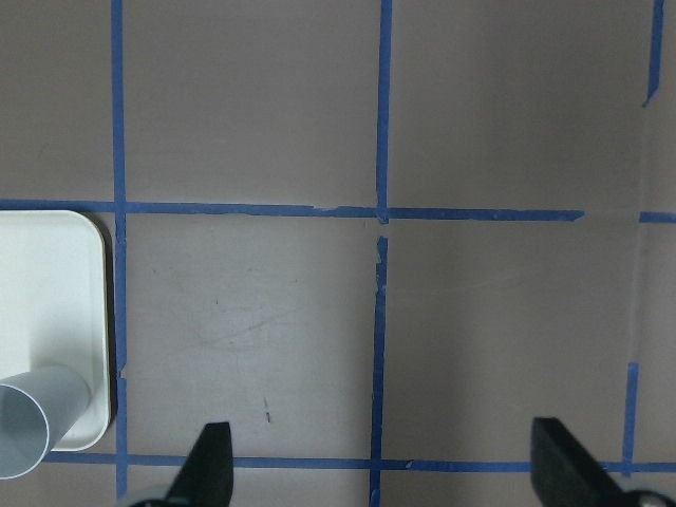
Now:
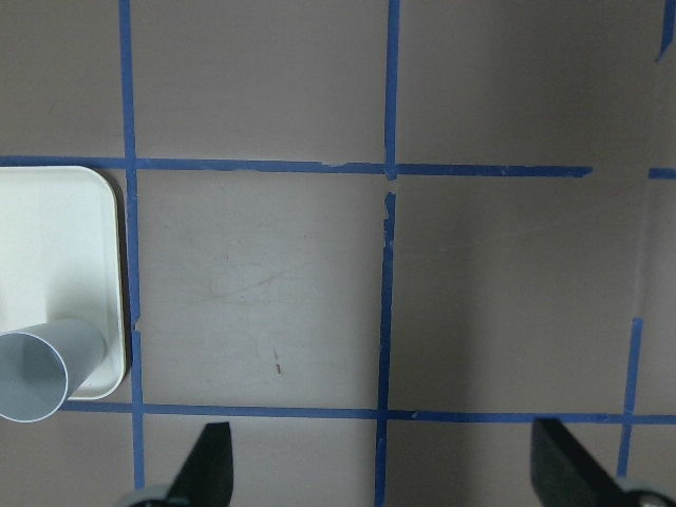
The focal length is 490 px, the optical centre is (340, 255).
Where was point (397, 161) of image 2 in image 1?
[389, 204]
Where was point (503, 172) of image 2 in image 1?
[495, 217]
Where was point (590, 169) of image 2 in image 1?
[582, 213]
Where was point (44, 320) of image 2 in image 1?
[27, 368]
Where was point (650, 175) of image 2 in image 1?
[641, 219]
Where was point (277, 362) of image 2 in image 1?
[267, 410]
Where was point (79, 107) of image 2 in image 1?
[69, 151]
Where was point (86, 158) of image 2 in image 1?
[74, 202]
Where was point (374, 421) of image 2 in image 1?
[367, 472]
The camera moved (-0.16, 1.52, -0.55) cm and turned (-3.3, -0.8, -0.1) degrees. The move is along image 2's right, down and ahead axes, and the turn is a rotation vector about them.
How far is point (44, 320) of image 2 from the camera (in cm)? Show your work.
Same point in image 1: (27, 368)
Lens distortion: small
Corrected for the turn = (27, 368) rotated by (3.3, 0.8, 0.1) degrees = (40, 337)
Shift in y = 337 - 320 = 17 px
Pixels from centre = 337 - 255 = 82 px
Depth = (focal length * move down - pixels from centre * move ahead) / shift = (490 * 1.52 - 82 * (-0.55)) / 17 = (744.8 - (-45.1)) / 17 = 789.9 / 17 = 46.5 cm
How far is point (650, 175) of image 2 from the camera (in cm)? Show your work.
Same point in image 1: (641, 219)
Lens distortion: small
Corrected for the turn = (641, 219) rotated by (3.3, 0.8, 0.1) degrees = (652, 191)
Shift in y = 191 - 175 = 16 px
Pixels from centre = 191 - 255 = -64 px
Depth = (focal length * move down - pixels from centre * move ahead) / shift = (490 * 1.52 - (-64) * (-0.55)) / 16 = (744.8 - 35.2) / 16 = 709.6 / 16 = 44.4 cm
